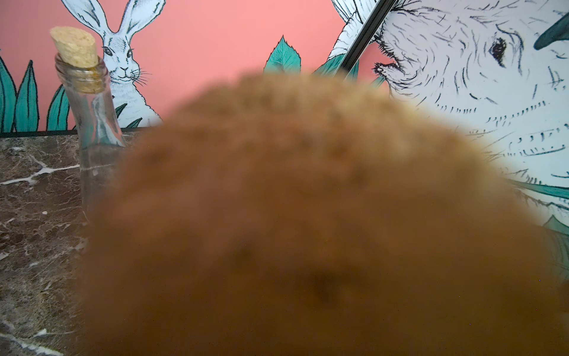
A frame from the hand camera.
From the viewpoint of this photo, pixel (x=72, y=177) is 38.5 cm away.
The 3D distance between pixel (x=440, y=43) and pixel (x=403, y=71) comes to 9.8 cm.
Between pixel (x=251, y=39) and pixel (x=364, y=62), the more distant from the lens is pixel (x=364, y=62).
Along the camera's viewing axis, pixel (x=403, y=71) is 60.6 cm out.
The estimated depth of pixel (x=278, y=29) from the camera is 53.2 cm.
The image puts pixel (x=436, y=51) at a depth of 53.8 cm.
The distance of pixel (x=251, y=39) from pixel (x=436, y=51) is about 49.8 cm.
